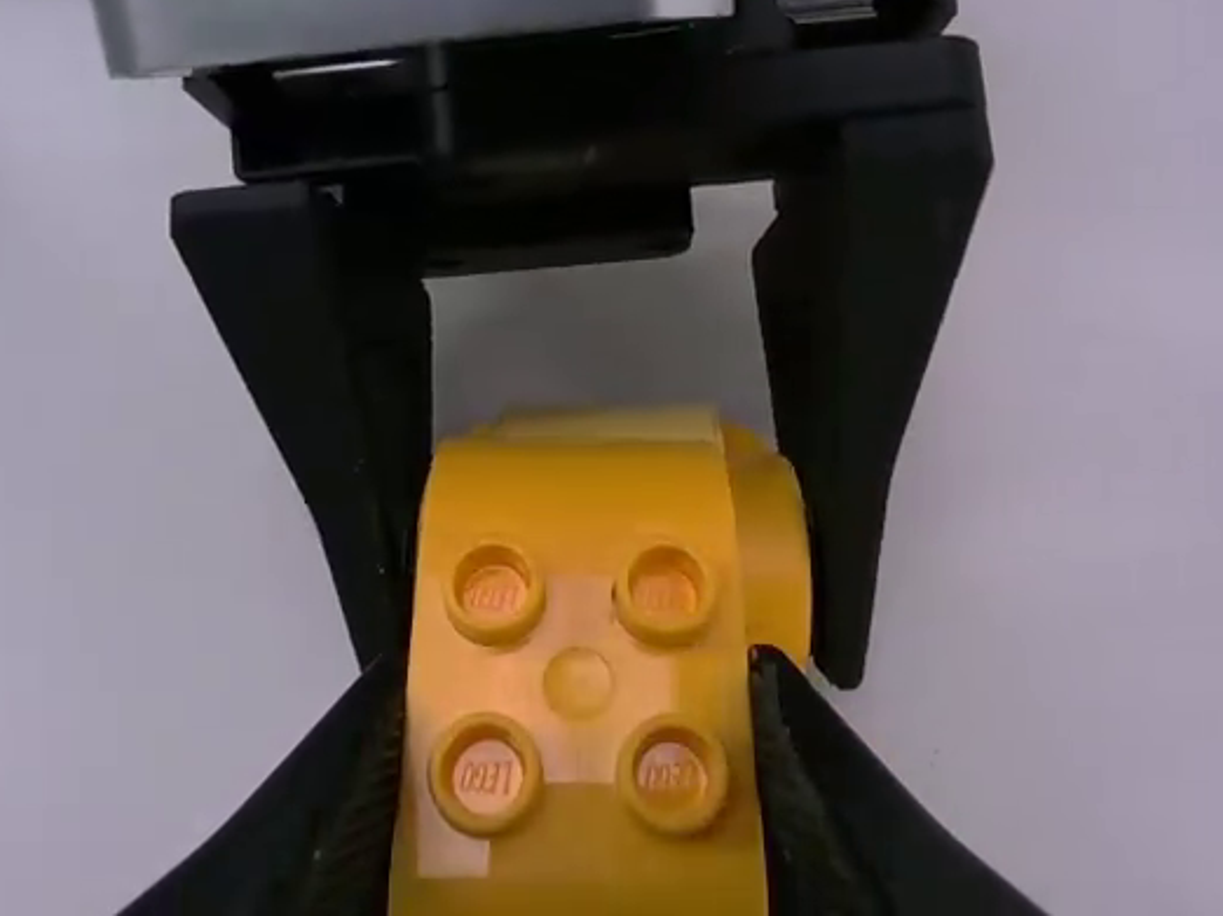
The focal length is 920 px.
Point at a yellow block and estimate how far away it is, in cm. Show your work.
Location: (605, 558)
Endpoints: (412, 652), (746, 680)
Span in pixels = √((746 - 412)² + (680 - 652)²) = 335 px
True span ≈ 3.1 cm
Depth = focal length · true span / span in pixels = 920 · 3.1 / 335 = 8.5 cm
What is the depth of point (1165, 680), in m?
0.150
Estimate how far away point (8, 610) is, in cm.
16.3
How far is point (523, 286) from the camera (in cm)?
19.9
